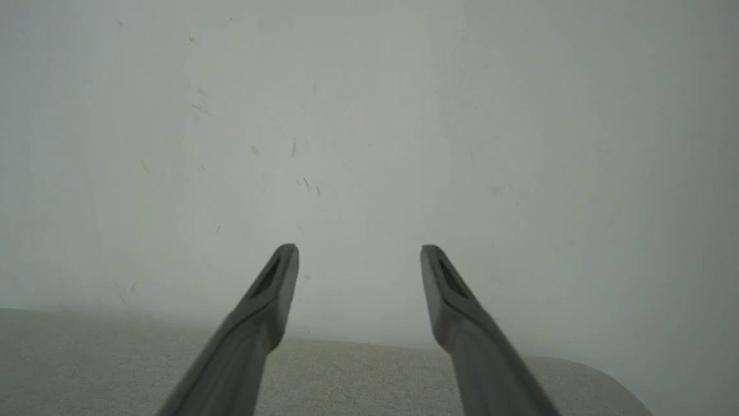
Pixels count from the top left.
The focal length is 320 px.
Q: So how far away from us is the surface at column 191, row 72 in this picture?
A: about 474 millimeters
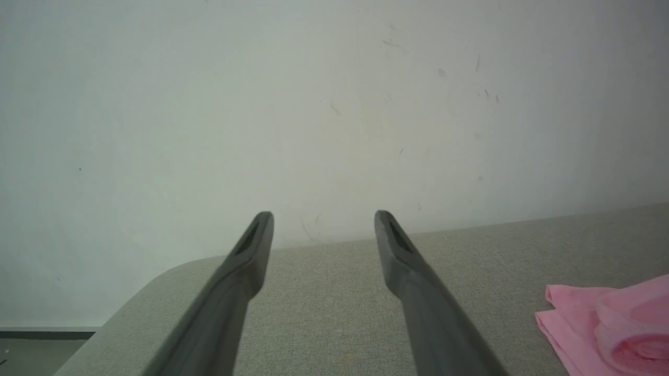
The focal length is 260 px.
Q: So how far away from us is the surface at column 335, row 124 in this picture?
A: about 521 millimeters
